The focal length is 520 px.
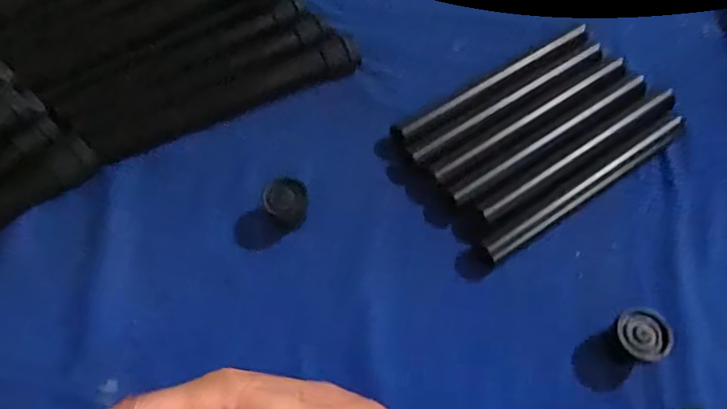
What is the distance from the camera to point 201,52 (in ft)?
1.565

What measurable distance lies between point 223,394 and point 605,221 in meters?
0.320

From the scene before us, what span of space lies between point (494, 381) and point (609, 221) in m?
0.161

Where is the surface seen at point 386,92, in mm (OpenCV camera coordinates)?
(21, -100, 466)

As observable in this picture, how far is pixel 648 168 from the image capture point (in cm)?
44.5

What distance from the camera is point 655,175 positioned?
1.463ft

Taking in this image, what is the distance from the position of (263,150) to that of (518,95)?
0.751 ft

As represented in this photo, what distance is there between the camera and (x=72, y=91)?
441 millimetres

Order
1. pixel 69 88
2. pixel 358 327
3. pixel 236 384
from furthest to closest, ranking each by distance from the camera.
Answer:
pixel 69 88, pixel 358 327, pixel 236 384

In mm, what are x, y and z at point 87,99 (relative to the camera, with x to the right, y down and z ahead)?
(-236, -89, 443)

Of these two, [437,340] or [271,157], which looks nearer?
[437,340]

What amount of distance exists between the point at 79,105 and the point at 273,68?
0.167m

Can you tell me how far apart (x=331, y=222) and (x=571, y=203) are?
191 mm

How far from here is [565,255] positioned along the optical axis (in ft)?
1.324

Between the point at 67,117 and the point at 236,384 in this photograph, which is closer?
the point at 236,384

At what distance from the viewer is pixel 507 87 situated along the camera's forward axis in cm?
46.1

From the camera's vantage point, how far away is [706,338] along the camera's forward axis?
0.368m

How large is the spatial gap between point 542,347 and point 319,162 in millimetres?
230

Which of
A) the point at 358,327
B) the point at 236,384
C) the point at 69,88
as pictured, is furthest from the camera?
the point at 69,88

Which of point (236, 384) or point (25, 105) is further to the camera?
point (25, 105)

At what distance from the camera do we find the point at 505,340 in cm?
38.5

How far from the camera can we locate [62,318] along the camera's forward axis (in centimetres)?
38.2

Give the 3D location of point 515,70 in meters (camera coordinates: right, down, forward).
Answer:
(0.138, -0.121, 0.470)
